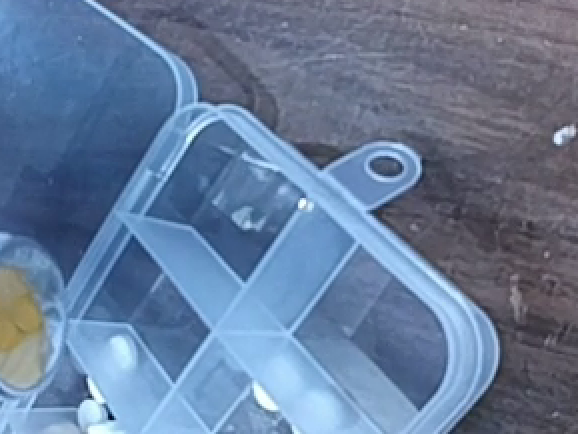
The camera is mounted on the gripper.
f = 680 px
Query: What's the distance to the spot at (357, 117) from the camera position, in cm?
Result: 11.4
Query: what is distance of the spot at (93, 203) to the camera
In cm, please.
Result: 14.9
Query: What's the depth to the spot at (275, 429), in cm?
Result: 10.4
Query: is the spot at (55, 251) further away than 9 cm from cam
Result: Yes.
